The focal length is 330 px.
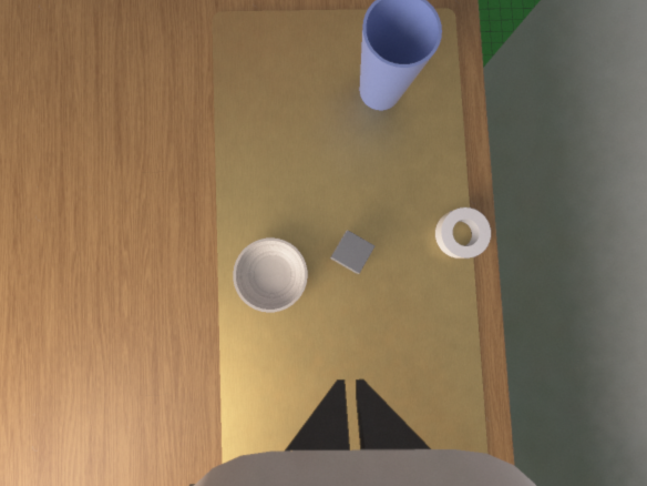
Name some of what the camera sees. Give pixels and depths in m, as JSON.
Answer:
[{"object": "cube", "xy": [352, 252], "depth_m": 0.363}, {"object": "bowl", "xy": [269, 275], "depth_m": 0.391}, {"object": "cup", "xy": [397, 41], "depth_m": 0.361}]

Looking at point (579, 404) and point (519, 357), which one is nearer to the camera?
point (579, 404)

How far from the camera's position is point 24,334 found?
0.388 metres

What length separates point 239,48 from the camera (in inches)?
16.21

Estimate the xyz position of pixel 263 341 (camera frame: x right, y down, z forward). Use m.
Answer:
(-0.070, 0.114, 0.390)

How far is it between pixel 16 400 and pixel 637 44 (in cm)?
102.2

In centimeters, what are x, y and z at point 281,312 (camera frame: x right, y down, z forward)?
(-4.8, 8.1, 39.2)

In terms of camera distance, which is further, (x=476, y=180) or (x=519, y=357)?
(x=519, y=357)

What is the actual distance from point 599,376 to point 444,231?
1.839 ft

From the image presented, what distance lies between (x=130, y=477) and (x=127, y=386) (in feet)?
0.328

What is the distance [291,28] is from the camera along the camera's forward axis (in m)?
0.415

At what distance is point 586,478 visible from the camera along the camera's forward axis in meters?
0.695

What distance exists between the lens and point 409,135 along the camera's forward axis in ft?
1.341

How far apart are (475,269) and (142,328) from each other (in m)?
0.402

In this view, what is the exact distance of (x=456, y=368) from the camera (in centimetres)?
39.2

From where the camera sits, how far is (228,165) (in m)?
0.402

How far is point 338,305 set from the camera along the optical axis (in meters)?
0.394

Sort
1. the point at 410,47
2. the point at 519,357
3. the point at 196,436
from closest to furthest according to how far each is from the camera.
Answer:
the point at 410,47 → the point at 196,436 → the point at 519,357
